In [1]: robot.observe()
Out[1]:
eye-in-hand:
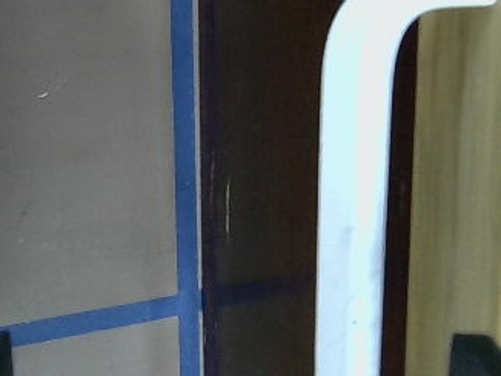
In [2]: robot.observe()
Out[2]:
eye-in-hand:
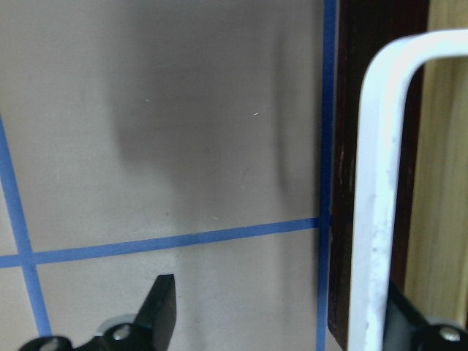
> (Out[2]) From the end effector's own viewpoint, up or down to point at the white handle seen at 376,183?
Up
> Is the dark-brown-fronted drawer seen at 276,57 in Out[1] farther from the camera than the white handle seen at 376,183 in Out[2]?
Yes
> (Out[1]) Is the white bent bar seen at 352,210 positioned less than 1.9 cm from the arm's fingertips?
No
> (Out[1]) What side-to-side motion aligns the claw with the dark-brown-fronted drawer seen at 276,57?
Right 2.3 cm
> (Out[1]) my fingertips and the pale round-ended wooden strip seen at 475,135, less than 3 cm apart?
No
